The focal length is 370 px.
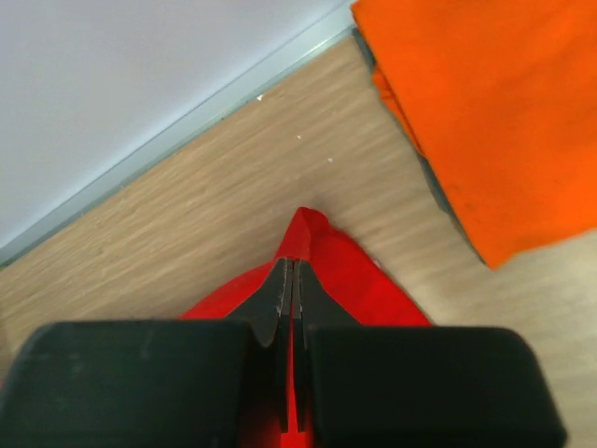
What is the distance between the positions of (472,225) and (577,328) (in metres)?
0.101

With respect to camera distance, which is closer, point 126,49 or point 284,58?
point 126,49

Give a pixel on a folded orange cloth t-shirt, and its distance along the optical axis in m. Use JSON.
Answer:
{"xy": [485, 112], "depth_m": 0.235}

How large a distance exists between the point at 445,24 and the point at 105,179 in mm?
383

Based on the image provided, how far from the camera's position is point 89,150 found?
1.236 ft

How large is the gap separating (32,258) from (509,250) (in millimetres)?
556

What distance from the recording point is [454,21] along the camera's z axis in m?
0.240

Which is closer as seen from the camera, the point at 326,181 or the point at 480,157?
the point at 480,157

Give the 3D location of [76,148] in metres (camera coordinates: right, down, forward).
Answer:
(-0.224, -0.075, 0.364)

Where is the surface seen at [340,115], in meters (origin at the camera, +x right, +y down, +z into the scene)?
(0.035, -0.092, 0.309)

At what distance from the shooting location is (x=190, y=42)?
0.285 m

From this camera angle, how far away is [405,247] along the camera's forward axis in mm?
290

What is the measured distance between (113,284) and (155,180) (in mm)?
135

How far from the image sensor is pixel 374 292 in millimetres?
289

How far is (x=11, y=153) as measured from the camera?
13.04 inches

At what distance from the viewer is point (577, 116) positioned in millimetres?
215

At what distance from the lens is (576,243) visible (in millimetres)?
244

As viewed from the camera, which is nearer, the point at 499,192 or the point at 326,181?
the point at 499,192
